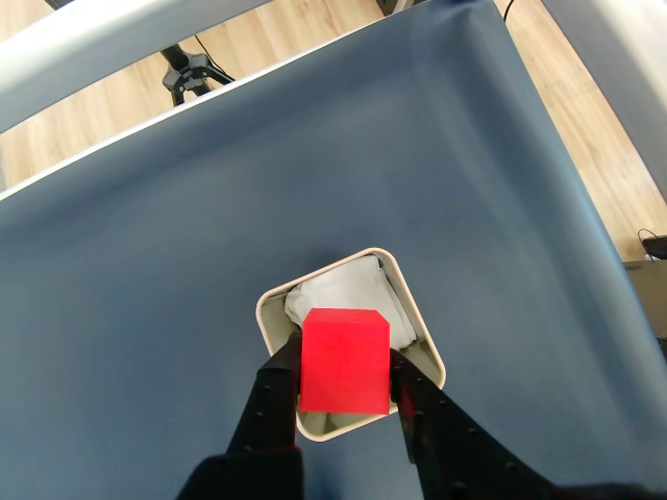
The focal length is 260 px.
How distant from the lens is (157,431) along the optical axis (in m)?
0.208

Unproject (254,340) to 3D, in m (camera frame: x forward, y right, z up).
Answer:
(0.215, -0.060, -0.076)

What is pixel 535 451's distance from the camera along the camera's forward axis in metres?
0.193

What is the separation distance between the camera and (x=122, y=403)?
0.211 m

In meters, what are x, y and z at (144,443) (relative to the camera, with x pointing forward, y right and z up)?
(0.208, -0.148, -0.158)

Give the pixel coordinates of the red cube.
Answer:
(344, 358)

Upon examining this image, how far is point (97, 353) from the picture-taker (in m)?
0.216

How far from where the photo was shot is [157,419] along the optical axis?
0.209 metres

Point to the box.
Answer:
(274,313)

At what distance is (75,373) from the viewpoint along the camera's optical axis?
0.704ft

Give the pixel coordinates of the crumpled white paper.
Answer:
(344, 289)

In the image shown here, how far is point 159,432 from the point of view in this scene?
20.8 cm

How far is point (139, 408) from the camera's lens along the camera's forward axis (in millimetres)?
210
